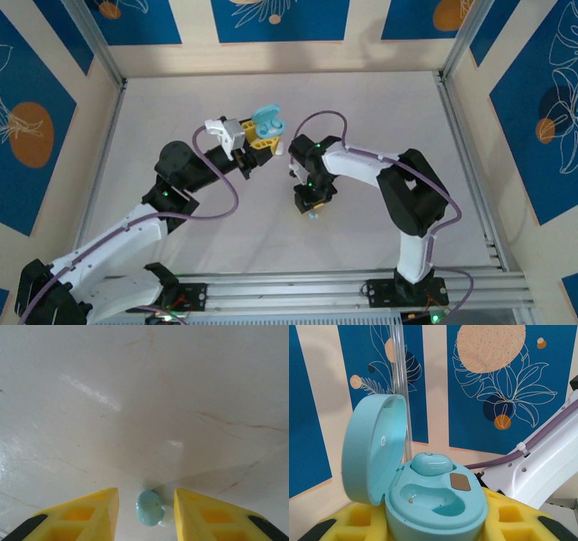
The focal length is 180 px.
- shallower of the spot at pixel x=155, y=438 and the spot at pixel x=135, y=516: The spot at pixel x=155, y=438
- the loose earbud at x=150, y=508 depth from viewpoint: 4.0in
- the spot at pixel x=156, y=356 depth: 2.7in
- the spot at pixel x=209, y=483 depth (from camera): 3.7in
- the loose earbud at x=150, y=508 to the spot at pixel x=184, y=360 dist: 3.1in
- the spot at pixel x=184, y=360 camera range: 2.7in
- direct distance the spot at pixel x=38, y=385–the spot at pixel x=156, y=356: 2.4in
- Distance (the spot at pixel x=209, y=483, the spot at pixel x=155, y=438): 1.5in
